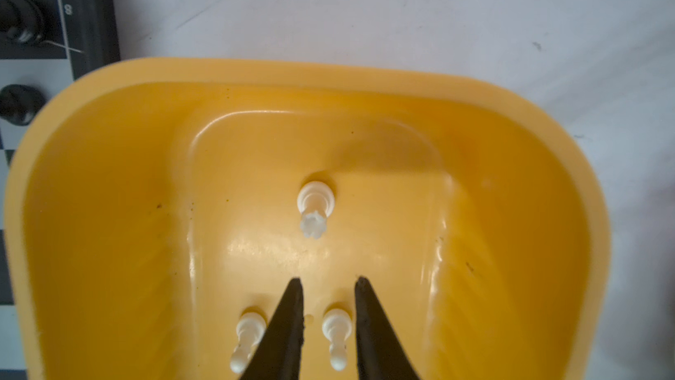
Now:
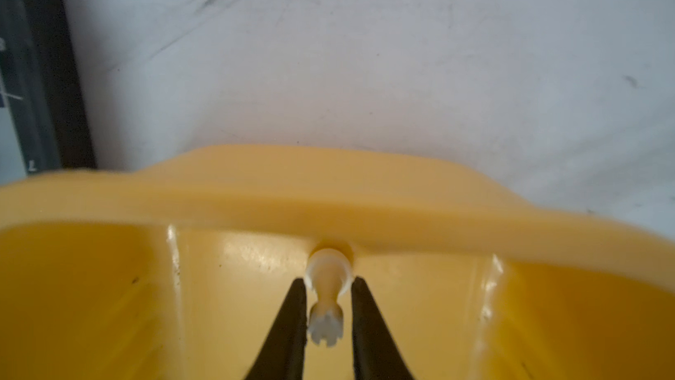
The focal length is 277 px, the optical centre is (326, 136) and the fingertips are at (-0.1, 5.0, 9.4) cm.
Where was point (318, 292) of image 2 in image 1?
[307, 206]
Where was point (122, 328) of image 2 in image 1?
[148, 244]
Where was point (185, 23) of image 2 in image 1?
[205, 1]
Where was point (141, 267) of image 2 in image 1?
[164, 198]
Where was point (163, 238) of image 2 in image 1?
[182, 177]
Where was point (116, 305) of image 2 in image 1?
[145, 222]
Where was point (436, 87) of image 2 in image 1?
[396, 51]
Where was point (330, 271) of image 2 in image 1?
[317, 196]
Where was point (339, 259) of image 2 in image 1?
[324, 189]
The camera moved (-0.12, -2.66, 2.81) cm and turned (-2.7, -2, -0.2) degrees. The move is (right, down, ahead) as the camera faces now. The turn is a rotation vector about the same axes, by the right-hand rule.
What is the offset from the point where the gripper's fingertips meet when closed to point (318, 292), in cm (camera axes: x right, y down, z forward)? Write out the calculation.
Match in image 1: (307, 206)
Lens distortion: small
Corrected for the turn = (307, 206) rotated by (2.7, 2, 0.2) degrees = (317, 192)
Shift in y = 192 − 292 = -100 px
Pixels from centre = 192 − 136 = 56 px
Depth = (focal length × move down − pixels from centre × move ahead) / shift = (277 × (-2.66) − 56 × 2.81) / (-100) = (-736.82 − 157.36) / (-100) = -894.18 / (-100) = 8.9 cm
Right of the camera ≈ -0.3 cm
Down from the camera ≈ 4.7 cm
Offset = (right, down, depth) − fingertips = (-0.3, 4.7, 8.9) − (-0.1, 5.0, 9.4) = (-0.2, -0.3, -0.5) cm
Would the fingertips close on that exact spot? yes
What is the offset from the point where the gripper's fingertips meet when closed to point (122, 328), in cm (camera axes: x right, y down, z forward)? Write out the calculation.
Match in image 1: (148, 244)
Lens distortion: small
Corrected for the turn = (148, 244) rotated by (2.7, 2, 0.2) degrees = (164, 227)
Shift in y = 227 − 328 = -101 px
Pixels from centre = 227 − 136 = 91 px
Depth = (focal length × move down − pixels from centre × move ahead) / shift = (277 × (-2.66) − 91 × 2.81) / (-101) = (-736.82 − 255.71) / (-101) = -992.53 / (-101) = 9.8 cm
Right of the camera ≈ -7.3 cm
Down from the camera ≈ 6.4 cm
Offset = (right, down, depth) − fingertips = (-7.3, 6.4, 9.8) − (-0.1, 5.0, 9.4) = (-7.2, 1.4, 0.4) cm
Would the fingertips close on that exact spot? no
